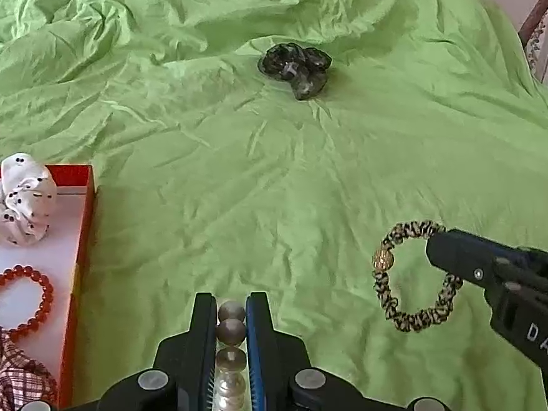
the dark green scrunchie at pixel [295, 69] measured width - 9 cm
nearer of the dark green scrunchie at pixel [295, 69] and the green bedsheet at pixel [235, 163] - the green bedsheet
